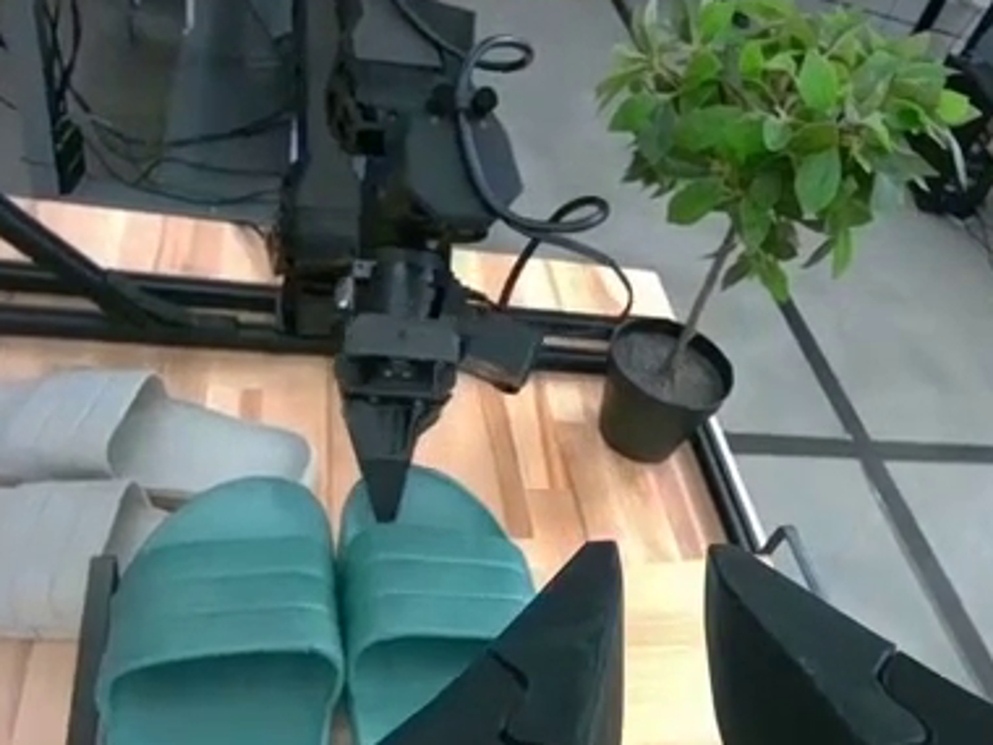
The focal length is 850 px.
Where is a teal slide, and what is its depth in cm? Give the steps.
Location: (220, 680)
Edge pixels: (111, 620), (338, 620)
Size in the image = 338 - 111 = 227 px
Physical size ~ 9.7 cm
Depth = focal length * physical size / size in the image = 850 * 9.7 / 227 = 36.3 cm
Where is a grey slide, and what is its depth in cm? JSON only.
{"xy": [74, 424], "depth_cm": 58.8}
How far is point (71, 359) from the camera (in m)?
0.69
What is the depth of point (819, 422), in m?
2.42
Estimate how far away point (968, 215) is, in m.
3.66
